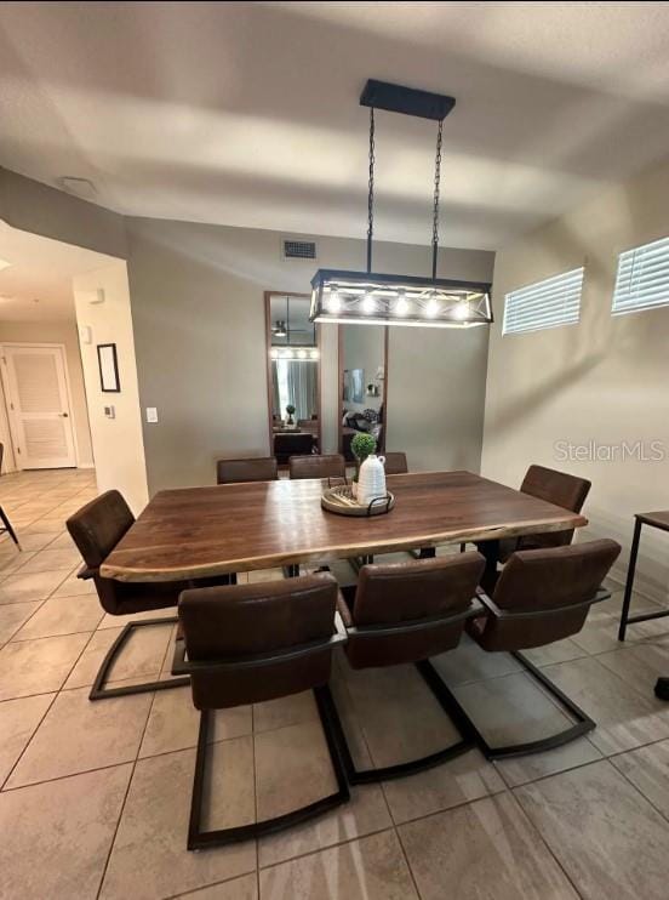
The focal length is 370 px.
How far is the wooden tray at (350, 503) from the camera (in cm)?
193.1
